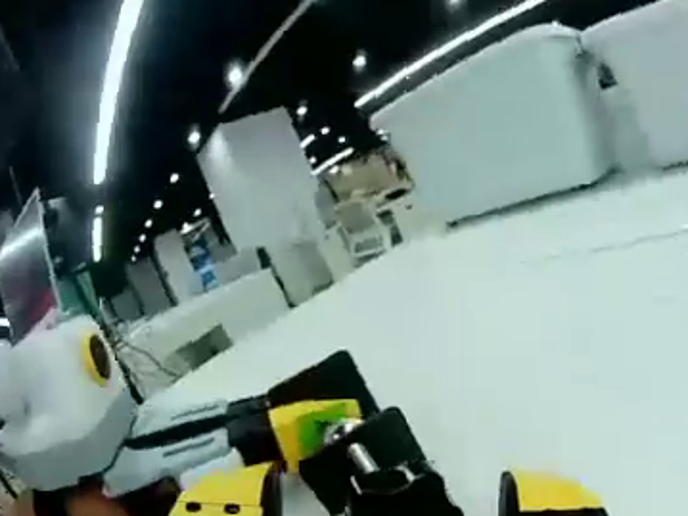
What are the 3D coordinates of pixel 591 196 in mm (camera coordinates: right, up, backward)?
(357, 95, -507)

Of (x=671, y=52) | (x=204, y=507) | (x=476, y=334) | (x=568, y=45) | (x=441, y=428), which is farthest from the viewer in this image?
(x=568, y=45)

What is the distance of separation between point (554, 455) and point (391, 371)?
162 mm

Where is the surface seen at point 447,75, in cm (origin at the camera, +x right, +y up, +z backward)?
(16.8, 31.3, -62.5)

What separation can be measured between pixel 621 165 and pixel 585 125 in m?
0.15

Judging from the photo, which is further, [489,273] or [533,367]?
[489,273]

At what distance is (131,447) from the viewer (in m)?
0.17

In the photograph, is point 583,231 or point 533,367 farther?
point 583,231

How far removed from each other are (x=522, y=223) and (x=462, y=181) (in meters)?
0.21

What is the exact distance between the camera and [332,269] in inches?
145.19

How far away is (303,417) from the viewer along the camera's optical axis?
0.17 meters

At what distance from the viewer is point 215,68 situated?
3.65 metres

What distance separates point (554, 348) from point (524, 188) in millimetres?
520

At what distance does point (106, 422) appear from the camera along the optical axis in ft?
0.51

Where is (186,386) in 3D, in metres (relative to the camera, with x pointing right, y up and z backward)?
(-0.222, -0.173, -0.511)

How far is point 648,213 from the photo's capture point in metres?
0.32

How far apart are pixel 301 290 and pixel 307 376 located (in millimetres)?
3539

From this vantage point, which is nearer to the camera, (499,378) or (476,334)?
(499,378)

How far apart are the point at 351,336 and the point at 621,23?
545mm

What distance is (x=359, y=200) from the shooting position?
3342 mm

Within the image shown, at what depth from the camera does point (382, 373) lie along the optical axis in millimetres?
283

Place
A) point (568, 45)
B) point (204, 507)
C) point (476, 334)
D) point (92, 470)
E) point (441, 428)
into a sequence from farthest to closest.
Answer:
point (568, 45) > point (476, 334) > point (441, 428) > point (92, 470) > point (204, 507)

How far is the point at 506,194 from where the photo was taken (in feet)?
2.23
